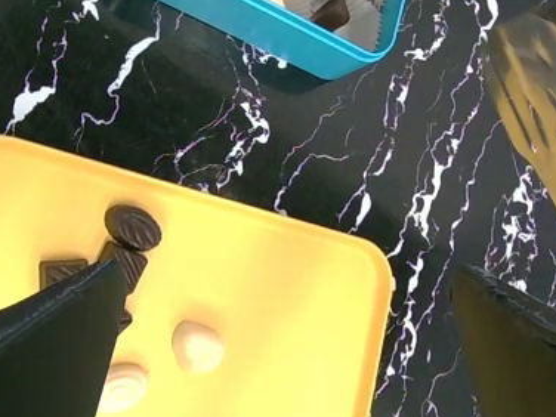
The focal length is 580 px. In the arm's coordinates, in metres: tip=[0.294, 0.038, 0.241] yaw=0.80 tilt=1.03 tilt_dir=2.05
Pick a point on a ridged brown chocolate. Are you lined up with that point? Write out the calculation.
Ridged brown chocolate: at (133, 228)
Where the gripper would land, going straight down: (113, 263)
Offset right in the picture ~ 0.008 m
Offset up in the picture ~ 0.022 m
Picture right, in the arm's axes = (cos(yaw), sin(yaw)) = (cos(0.80), sin(0.80)) = (0.697, 0.717)
Picture up, in the arm's axes = (-sin(yaw), cos(yaw)) = (-0.717, 0.697)
Move = offset right * picture right + offset up * picture up = 0.008 * (0.697, 0.717) + 0.022 * (-0.717, 0.697) = (-0.010, 0.021) m
Goal = tip + move = (0.294, 0.038) + (-0.010, 0.021) = (0.284, 0.059) m
Distance to move = sqrt((-0.010)**2 + 0.021**2) = 0.023 m
Lined up (within 0.02 m)? 0.023 >= 0.02, so no
